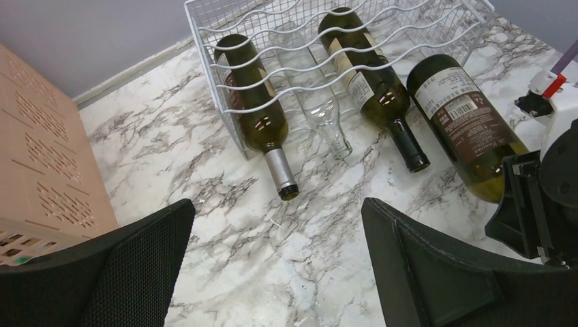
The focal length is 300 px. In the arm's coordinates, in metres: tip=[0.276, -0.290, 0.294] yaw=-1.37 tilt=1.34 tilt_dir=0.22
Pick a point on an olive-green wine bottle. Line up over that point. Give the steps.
Olive-green wine bottle: pixel (264, 127)
Spot straight below the gripper: (301, 274)
Gap right in the image ≈ -0.046 m
Gap up in the image ≈ 0.190 m
Image right, in the arm's axes = (cos(yaw), sin(yaw)) = (cos(-1.37), sin(-1.37)) = (0.199, -0.980)
Image up, in the arm's axes = (-sin(yaw), cos(yaw)) = (0.980, 0.199)
Move = gap right × image right + gap up × image up = -0.046 × (0.199, -0.980) + 0.190 × (0.980, 0.199) = (0.177, 0.083) m
Goal = tip + move = (0.276, -0.290) + (0.177, 0.083) = (0.453, -0.207) m
Length of the move = √(0.177² + 0.083²) = 0.195 m
Lined up before the move (within 0.02 m)? 0.195 ≥ 0.02, so no
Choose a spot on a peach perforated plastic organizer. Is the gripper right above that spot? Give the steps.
Peach perforated plastic organizer: pixel (56, 214)
Spot straight below the gripper: (301, 274)
Gap right in the image ≈ -0.274 m
Gap up in the image ≈ 0.054 m
Image right, in the arm's axes = (cos(yaw), sin(yaw)) = (cos(-1.37), sin(-1.37)) = (0.199, -0.980)
Image up, in the arm's axes = (-sin(yaw), cos(yaw)) = (0.980, 0.199)
Move = gap right × image right + gap up × image up = -0.274 × (0.199, -0.980) + 0.054 × (0.980, 0.199) = (-0.002, 0.279) m
Goal = tip + move = (0.276, -0.290) + (-0.002, 0.279) = (0.274, -0.011) m
Length of the move = √((-0.002)² + 0.279²) = 0.279 m
Lined up (within 0.02 m)? 0.279 ≥ 0.02, so no
